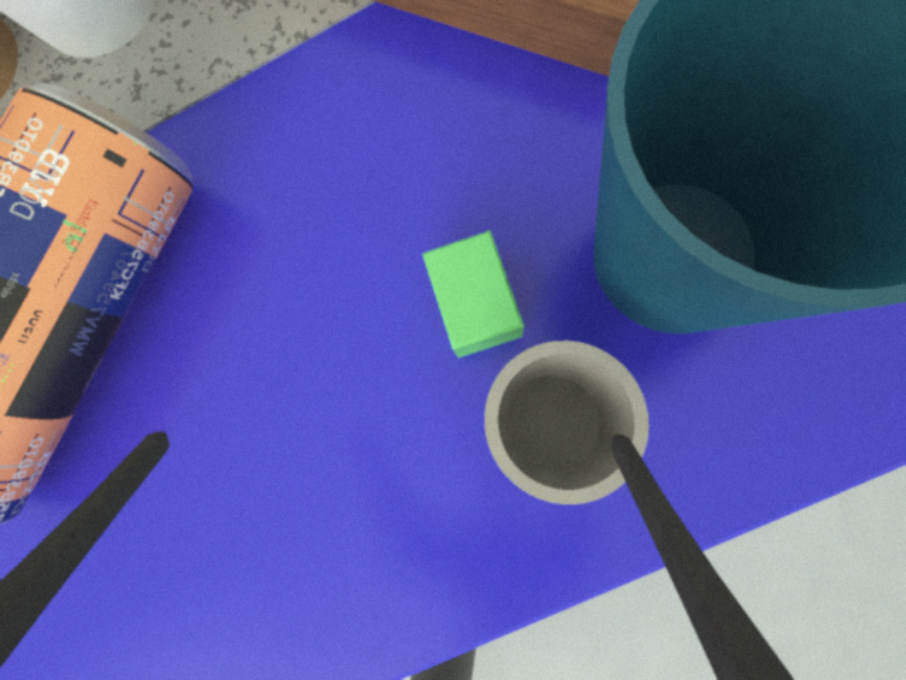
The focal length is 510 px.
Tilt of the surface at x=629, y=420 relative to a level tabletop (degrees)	87
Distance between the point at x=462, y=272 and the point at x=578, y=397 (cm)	6
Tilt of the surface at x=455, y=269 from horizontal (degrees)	0
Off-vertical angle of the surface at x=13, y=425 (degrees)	17
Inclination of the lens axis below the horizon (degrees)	79
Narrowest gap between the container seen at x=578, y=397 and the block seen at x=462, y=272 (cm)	1
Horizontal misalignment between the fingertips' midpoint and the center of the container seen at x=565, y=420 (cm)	4
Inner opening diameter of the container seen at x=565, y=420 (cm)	3
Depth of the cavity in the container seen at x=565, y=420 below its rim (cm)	4
